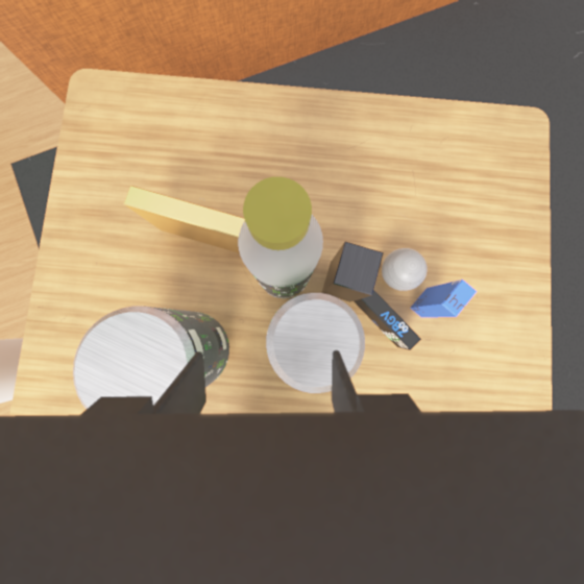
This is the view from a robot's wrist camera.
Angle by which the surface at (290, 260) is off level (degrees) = 69
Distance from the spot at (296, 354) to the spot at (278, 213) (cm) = 7.1
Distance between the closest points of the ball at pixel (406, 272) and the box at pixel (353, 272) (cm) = 1.8
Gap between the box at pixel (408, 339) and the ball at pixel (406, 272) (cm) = 1.7
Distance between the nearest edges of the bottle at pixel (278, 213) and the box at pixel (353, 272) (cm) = 1.6
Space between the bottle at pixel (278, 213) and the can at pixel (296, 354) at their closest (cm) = 1.0
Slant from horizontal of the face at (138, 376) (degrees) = 0
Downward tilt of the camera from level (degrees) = 84
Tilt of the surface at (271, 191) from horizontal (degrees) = 0
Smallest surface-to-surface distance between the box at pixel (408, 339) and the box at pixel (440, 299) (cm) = 2.2
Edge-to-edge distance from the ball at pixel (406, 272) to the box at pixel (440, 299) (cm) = 1.3
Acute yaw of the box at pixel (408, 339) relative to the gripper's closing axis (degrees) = 47
